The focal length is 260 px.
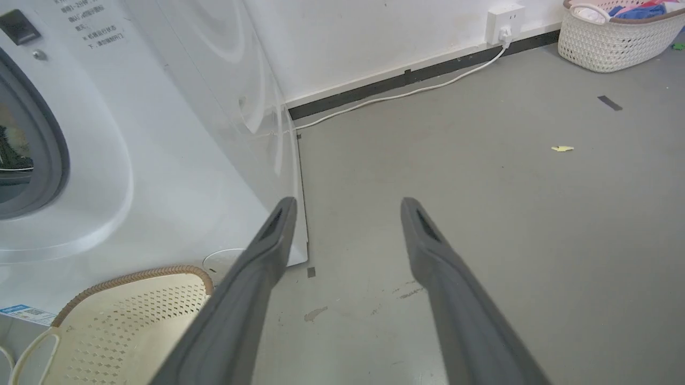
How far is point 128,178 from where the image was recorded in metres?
0.303

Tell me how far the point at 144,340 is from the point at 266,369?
27.0cm

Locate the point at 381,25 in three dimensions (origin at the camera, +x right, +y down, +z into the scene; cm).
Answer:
(11.0, -44.8, 70.7)

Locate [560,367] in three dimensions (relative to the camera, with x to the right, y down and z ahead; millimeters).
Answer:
(305, 246, 344)

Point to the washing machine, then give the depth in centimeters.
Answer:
(160,134), 25.7 centimeters

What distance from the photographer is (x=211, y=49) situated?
32.5cm

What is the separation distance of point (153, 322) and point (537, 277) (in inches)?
28.02

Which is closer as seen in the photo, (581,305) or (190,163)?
(190,163)

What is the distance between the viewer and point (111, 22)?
18.5 centimetres

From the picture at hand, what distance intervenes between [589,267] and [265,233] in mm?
554

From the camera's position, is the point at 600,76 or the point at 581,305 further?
the point at 600,76

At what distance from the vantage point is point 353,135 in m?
0.767

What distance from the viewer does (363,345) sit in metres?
0.422

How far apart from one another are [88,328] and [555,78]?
1222 mm

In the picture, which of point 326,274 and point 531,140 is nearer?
point 326,274

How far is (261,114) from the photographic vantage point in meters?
0.487

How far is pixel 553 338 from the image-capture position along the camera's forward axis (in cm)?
36.8

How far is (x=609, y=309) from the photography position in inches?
14.60
